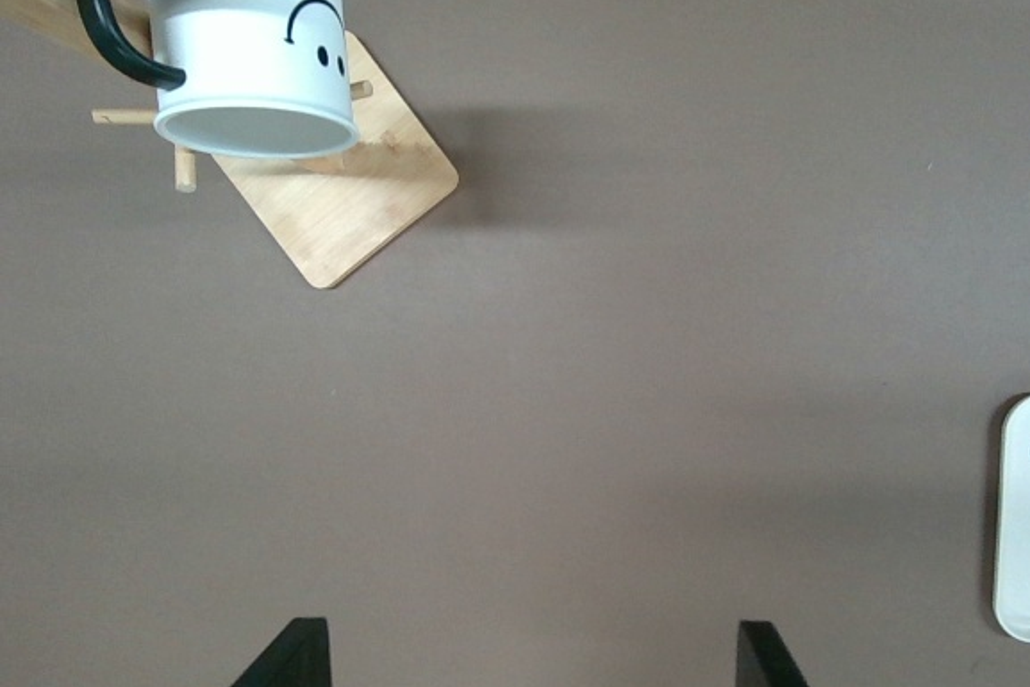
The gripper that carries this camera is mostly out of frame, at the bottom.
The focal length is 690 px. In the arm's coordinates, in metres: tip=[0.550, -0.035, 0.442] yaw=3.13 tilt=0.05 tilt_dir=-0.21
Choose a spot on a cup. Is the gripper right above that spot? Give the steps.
Cup: pixel (247, 68)
Where the gripper would land: (591, 427)
Offset right in the image ~ -0.141 m
Offset up in the image ~ 0.200 m
Image right, in the arm's axes = (cos(yaw), sin(yaw)) = (cos(3.13), sin(3.13)) = (-1.000, 0.012)
Image up, in the arm's axes = (-sin(yaw), cos(yaw)) = (-0.012, -1.000)
Move = offset right * image right + offset up * image up = -0.141 * (-1.000, 0.012) + 0.200 * (-0.012, -1.000) = (0.139, -0.202) m
Goal = tip + move = (0.550, -0.035) + (0.139, -0.202) = (0.689, -0.237) m
Length of the move = sqrt(0.139**2 + (-0.202)**2) = 0.245 m
Lined up (within 0.02 m)? 0.245 >= 0.02, so no
